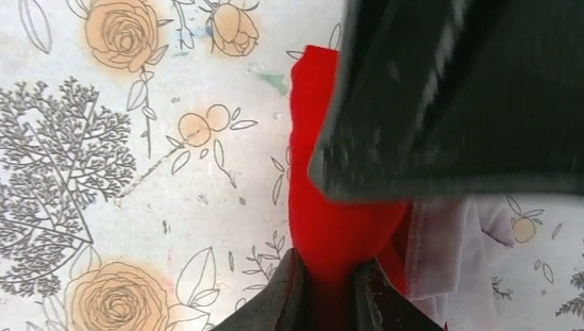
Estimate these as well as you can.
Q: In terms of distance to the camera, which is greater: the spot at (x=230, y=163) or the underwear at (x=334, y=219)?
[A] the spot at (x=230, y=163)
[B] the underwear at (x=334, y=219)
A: [A]
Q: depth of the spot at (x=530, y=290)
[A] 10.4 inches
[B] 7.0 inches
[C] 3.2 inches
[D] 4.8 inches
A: [B]
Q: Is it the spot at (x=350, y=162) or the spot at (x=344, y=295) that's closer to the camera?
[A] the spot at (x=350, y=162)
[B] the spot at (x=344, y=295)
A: [A]
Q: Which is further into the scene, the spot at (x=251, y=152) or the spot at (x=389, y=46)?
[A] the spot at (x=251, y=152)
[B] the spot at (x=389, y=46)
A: [A]
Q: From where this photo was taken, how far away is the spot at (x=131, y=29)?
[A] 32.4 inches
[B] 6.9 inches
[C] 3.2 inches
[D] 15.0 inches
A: [B]
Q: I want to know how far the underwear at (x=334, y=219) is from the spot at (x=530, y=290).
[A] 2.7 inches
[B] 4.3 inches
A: [B]
